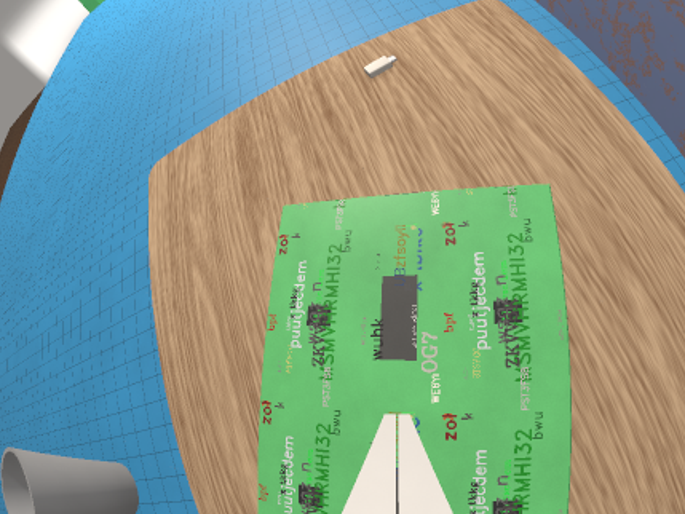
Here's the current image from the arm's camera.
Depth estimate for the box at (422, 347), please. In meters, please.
Somewhere near 0.180 meters.
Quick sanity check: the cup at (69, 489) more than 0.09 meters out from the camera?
yes
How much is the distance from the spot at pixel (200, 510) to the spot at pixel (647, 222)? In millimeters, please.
Straight line: 375 millimeters.
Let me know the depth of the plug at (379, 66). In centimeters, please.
Maybe 29.8 centimeters.
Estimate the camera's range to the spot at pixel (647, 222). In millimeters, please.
Its depth is about 183 millimeters.
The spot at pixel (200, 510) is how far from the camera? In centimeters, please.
22.5 centimeters.
